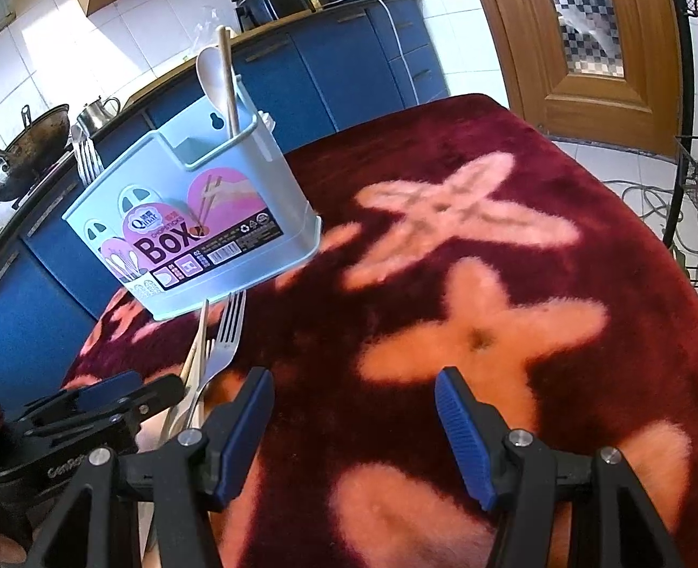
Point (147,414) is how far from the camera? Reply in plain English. Around 6.0 inches.
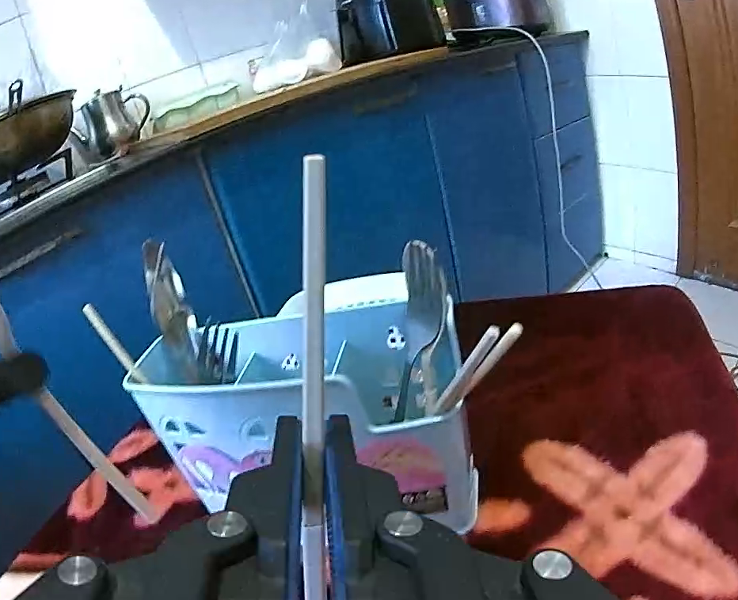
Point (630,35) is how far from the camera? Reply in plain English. Around 44.5 inches.
